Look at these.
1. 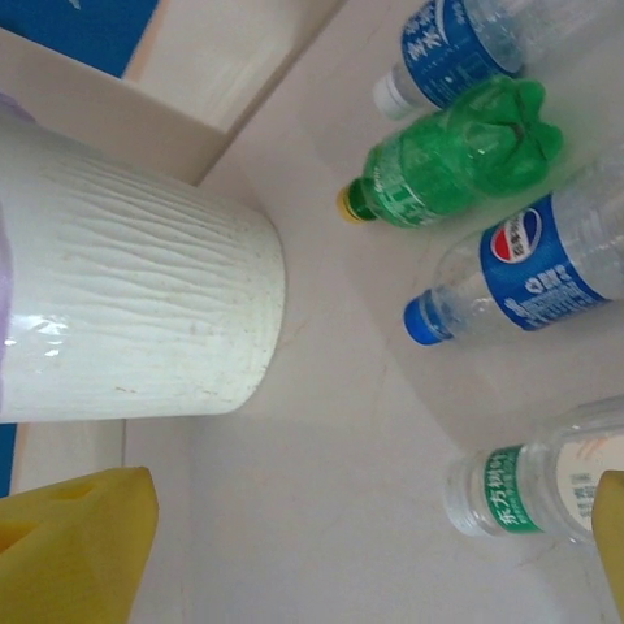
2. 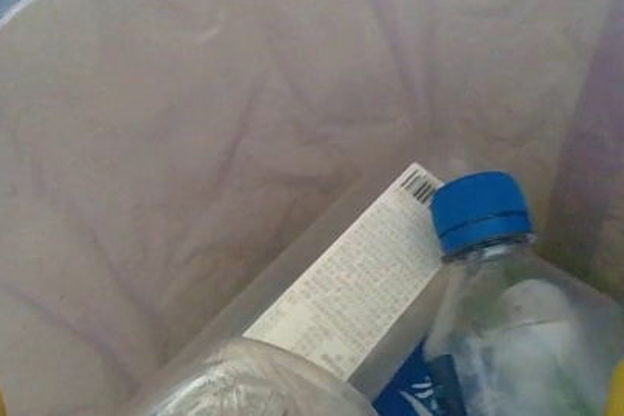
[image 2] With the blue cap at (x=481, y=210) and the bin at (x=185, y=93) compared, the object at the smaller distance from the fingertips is the blue cap.
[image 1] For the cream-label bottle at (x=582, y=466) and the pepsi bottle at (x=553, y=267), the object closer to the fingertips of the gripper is the cream-label bottle.
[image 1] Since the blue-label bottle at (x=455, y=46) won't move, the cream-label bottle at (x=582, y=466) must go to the left in the image to meet it.
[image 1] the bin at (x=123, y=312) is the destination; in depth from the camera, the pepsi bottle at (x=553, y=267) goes farther
